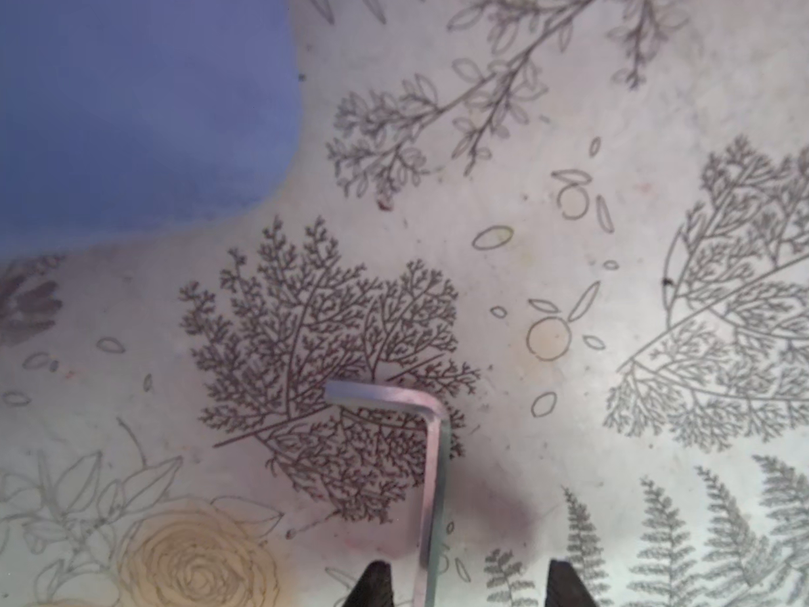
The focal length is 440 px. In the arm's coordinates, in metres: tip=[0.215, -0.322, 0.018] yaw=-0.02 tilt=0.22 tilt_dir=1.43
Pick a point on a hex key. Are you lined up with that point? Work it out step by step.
Hex key: pixel (435, 499)
Spot straight below the gripper: (465, 549)
Error right in the picture ~ -0.007 m
Error up in the picture ~ 0.013 m
Picture right, in the arm's axes = (cos(yaw), sin(yaw)) = (cos(-0.02), sin(-0.02)) = (1.000, -0.020)
Picture up, in the arm's axes = (-sin(yaw), cos(yaw)) = (0.020, 1.000)
Move = error right * picture right + error up * picture up = -0.007 * (1.000, -0.020) + 0.013 * (0.020, 1.000) = (-0.007, 0.013) m
Goal = tip + move = (0.215, -0.322) + (-0.007, 0.013) = (0.208, -0.309) m
Distance to move = sqrt((-0.007)**2 + 0.013**2) = 0.015 m
Lined up (within 0.02 m)? 0.015 < 0.02, so yes
